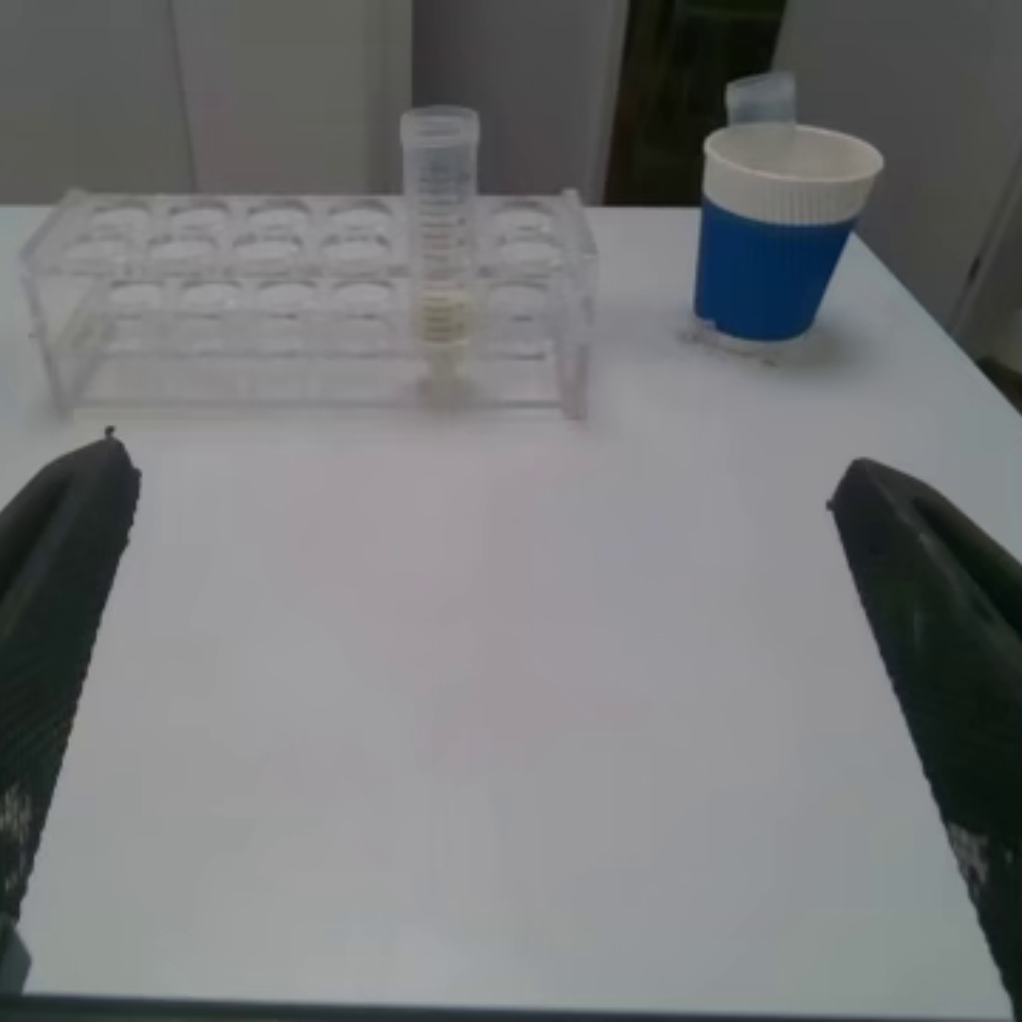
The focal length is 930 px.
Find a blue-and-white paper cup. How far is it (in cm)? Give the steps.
Pixel: (776, 279)
Edge pixels: (781, 341), (795, 125)
Size in pixels = sqrt((795 - 781)**2 + (341 - 125)**2) = 216 px
Real size ~ 10.1 cm
Distance = focal length * real size / size in pixels = 930 * 10.1 / 216 = 43.5 cm
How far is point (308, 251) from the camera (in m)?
0.406
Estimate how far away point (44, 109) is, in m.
1.318
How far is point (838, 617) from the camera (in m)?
0.318
